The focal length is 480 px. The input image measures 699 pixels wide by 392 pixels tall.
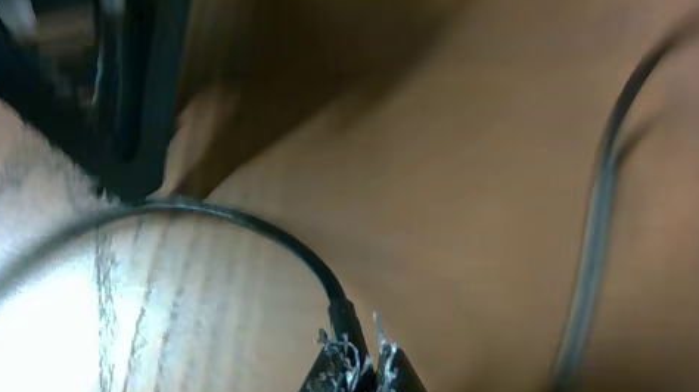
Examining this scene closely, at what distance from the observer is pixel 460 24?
0.667 feet

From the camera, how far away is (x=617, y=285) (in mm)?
175

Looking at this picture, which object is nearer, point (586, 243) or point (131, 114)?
point (131, 114)

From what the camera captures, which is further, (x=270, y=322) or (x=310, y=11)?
(x=310, y=11)

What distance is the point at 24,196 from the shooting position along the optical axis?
17.4 centimetres

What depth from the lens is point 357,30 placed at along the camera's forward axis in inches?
7.87

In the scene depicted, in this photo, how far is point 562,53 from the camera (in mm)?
202

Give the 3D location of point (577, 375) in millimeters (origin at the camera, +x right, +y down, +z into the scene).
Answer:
(80, 63, 165)

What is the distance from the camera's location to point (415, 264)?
0.568ft

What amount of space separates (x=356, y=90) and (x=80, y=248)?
0.118m

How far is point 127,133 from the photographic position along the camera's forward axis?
14.4 cm

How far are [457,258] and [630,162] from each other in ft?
0.269

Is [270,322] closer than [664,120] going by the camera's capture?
Yes

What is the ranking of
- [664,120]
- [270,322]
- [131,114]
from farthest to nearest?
[664,120]
[270,322]
[131,114]

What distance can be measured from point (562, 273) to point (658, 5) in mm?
132

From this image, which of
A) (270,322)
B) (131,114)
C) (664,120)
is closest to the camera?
(131,114)

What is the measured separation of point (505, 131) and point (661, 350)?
9.8cm

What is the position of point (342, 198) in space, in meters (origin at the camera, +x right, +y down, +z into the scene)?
(-0.002, 0.001, 0.179)

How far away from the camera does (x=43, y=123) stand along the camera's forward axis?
125 mm

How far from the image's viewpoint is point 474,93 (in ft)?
0.637

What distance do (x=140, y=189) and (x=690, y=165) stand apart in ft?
0.684

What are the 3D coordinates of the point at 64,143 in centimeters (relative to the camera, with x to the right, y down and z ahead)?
(-7.8, -1.4, 13.2)

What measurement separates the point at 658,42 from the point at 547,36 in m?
0.049
